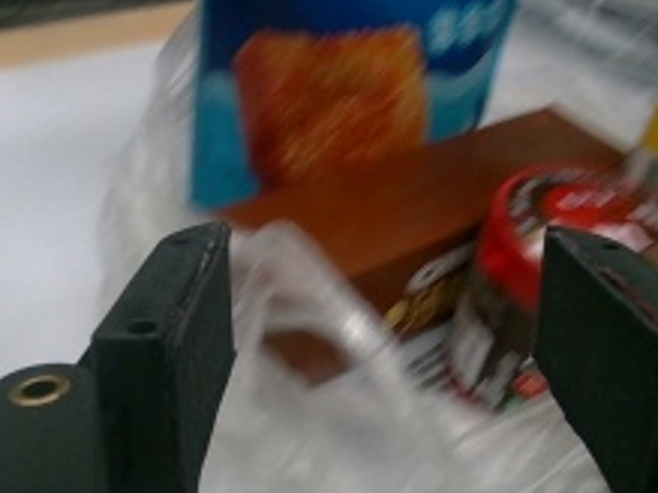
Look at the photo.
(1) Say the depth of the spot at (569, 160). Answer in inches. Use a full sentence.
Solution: Seen from the camera, the spot at (569, 160) lies at a depth of 10.5 inches.
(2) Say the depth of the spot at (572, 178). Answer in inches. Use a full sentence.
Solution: Seen from the camera, the spot at (572, 178) lies at a depth of 8.6 inches.
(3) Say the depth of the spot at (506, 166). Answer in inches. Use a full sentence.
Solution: Seen from the camera, the spot at (506, 166) lies at a depth of 10.1 inches.
